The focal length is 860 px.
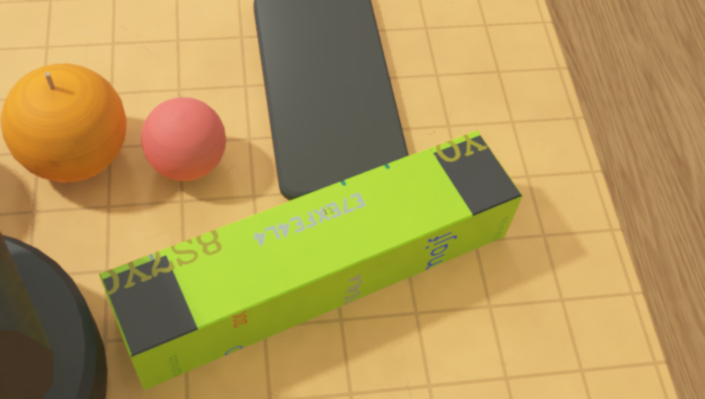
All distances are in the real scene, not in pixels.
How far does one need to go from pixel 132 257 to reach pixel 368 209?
0.122m

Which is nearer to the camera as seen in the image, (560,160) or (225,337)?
(225,337)

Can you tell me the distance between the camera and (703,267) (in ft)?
4.477

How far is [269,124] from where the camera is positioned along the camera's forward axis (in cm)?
47.0

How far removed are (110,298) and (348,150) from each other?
152 mm

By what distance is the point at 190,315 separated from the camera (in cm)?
36.5

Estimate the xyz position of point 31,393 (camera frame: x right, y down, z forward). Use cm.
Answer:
(-11.0, 6.7, 29.4)

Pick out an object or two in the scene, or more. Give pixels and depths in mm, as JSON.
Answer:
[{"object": "ball", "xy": [183, 139], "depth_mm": 417}]

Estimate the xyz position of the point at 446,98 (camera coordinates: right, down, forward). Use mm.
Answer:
(54, -58, 490)

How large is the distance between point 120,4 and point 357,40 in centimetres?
14.5

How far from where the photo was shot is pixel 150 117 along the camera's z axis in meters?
0.424

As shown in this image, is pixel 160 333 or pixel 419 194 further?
pixel 419 194

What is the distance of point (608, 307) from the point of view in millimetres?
426

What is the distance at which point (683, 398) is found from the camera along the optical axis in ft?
4.085

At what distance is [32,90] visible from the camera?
407mm

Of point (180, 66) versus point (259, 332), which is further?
point (180, 66)

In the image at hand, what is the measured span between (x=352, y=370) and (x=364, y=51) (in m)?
0.190

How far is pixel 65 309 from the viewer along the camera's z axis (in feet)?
1.213
